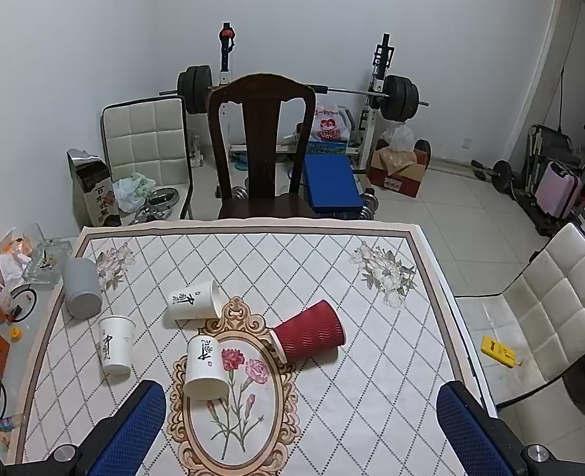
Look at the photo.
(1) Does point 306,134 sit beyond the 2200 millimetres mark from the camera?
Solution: no
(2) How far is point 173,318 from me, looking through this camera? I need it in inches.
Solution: 22.2 inches
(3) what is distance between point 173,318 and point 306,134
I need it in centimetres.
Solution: 98.5 centimetres
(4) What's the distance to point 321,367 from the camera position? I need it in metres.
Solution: 0.531 metres
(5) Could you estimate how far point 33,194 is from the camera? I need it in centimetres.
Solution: 81.7 centimetres
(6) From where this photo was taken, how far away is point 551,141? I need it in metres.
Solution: 2.240 metres
